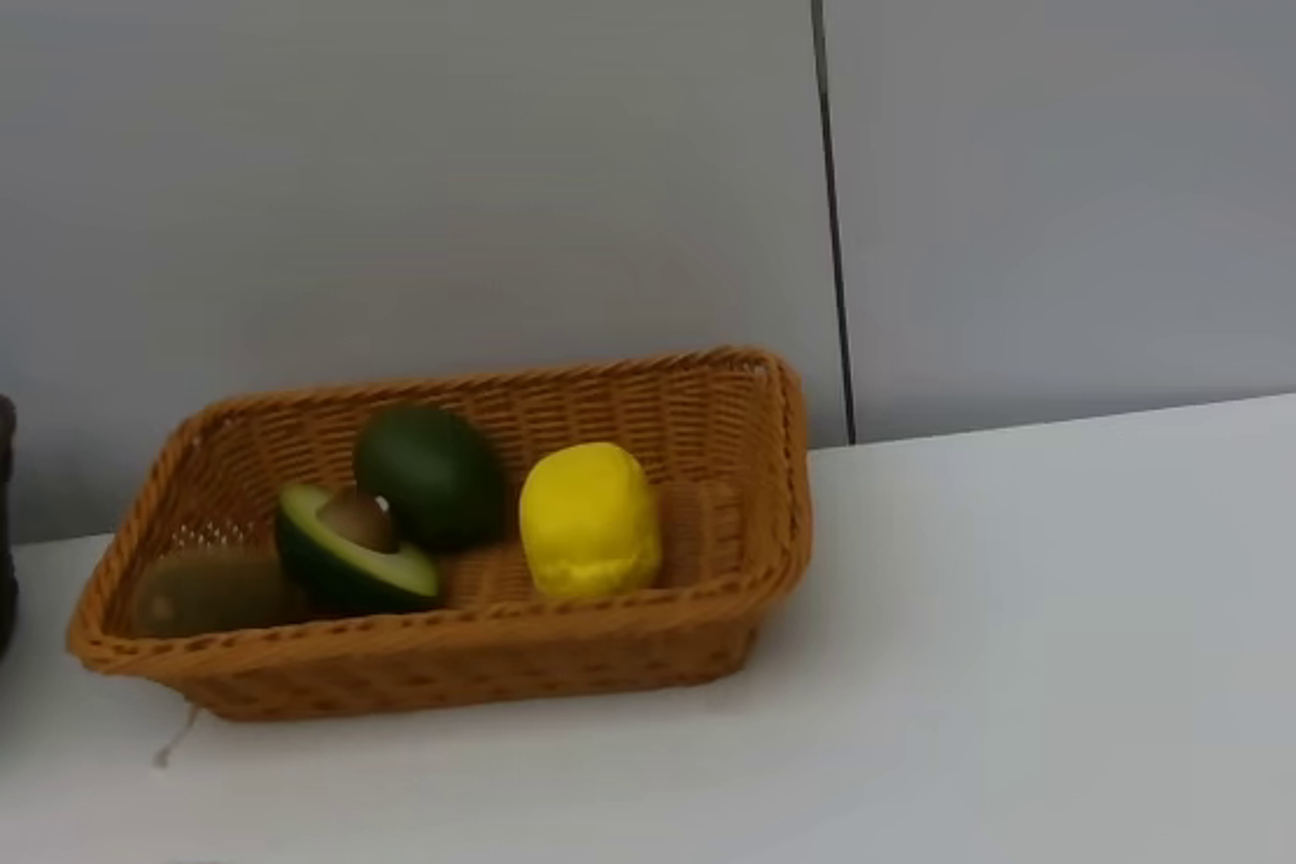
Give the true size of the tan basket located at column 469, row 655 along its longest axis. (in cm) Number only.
29.8

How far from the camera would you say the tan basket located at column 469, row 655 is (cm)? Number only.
54.8

